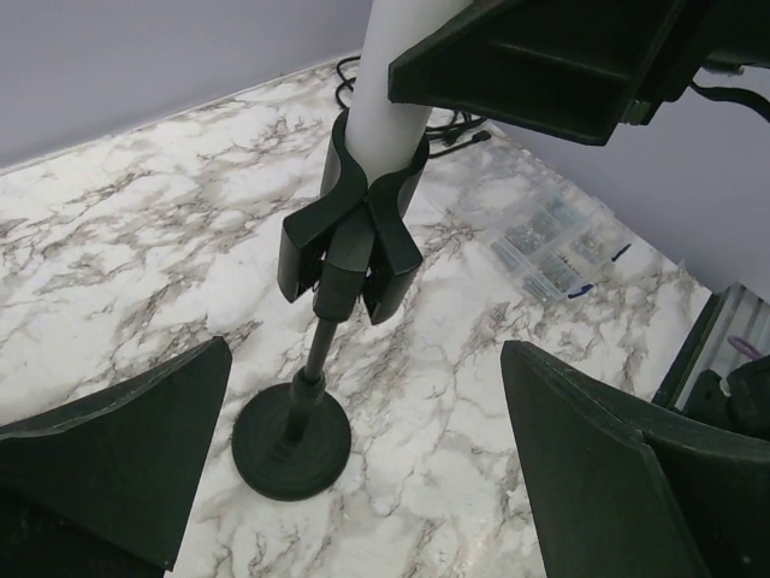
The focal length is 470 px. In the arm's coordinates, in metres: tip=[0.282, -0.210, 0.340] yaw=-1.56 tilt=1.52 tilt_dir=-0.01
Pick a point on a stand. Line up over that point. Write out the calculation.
Stand: at (349, 247)
Where the gripper would land: (295, 535)
Error right in the picture: about -0.009 m (measured parallel to the ground, though from here the point appears right of the landing spot)
Error up in the picture: about 0.045 m
Picture right, in the arm's axes = (cos(yaw), sin(yaw)) = (cos(-1.56), sin(-1.56)) = (0.011, -1.000)
Picture up, in the arm's axes = (-sin(yaw), cos(yaw)) = (1.000, 0.011)
Move = error right * picture right + error up * picture up = -0.009 * (0.011, -1.000) + 0.045 * (1.000, 0.011) = (0.045, 0.009) m
Goal = tip + move = (0.282, -0.210) + (0.045, 0.009) = (0.327, -0.201) m
Distance to move = sqrt(0.045^2 + 0.009^2) = 0.046 m
Already lined up (within 0.02 m)? 0.046 >= 0.02, so no
